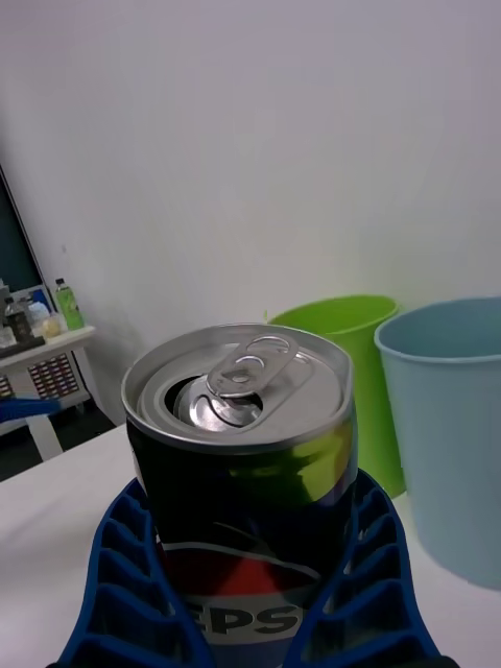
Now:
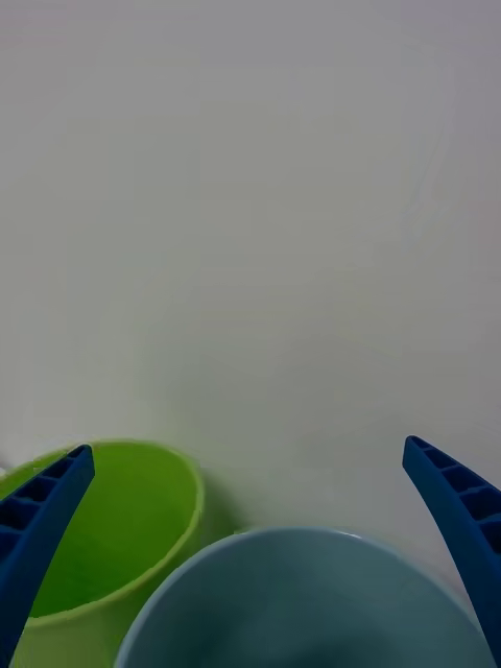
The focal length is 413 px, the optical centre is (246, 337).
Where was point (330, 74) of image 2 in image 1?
[452, 36]
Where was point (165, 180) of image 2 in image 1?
[356, 124]
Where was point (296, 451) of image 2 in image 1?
[455, 264]
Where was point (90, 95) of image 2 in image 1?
[303, 89]
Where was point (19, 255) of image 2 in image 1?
[250, 206]
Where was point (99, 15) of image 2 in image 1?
[309, 43]
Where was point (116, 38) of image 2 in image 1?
[320, 52]
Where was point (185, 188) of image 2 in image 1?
[369, 125]
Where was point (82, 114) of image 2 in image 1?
[298, 102]
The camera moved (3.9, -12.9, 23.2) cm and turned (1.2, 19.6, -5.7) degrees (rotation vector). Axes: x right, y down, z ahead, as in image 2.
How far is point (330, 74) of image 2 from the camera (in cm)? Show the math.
In image 1: (452, 36)
Lens distortion: too large to triangulate
Depth by eye ≈ 19.2 cm
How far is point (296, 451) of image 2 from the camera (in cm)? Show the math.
In image 1: (455, 264)
Lens distortion: small
With the camera's turn undone = (455, 264) rotated by (-1.2, -19.6, 5.7) degrees = (303, 292)
Shift in y = 292 − 451 = -159 px
Pixels from centre = 292 − 337 = -45 px
Depth = (focal length × move down − pixels from centre × move ahead) ÷ shift = (413 × (-12.9) − (-45) × 23.2) ÷ (-159) = (-5327.7 − (-1044)) ÷ (-159) = -4283.7 ÷ (-159) = 26.9 cm
